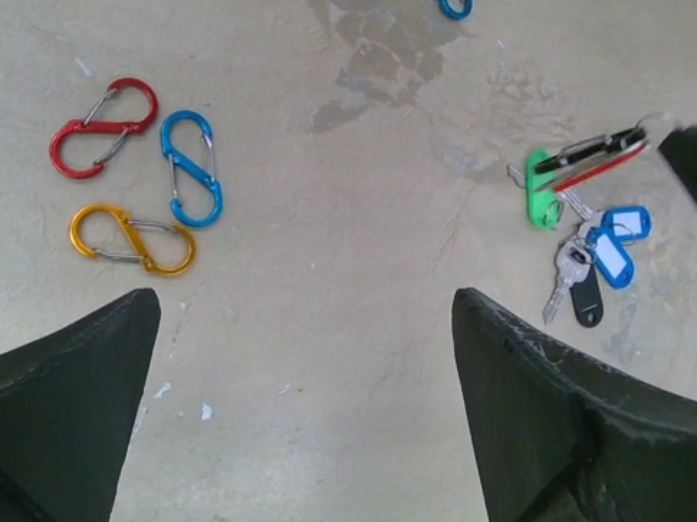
Operator: As a diptych made by cutting this image in two, which panel shows the red clip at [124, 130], left or right?
Robot: left
Operator: Would a person facing the camera need to reach to their left to get the red clip?
Robot: no
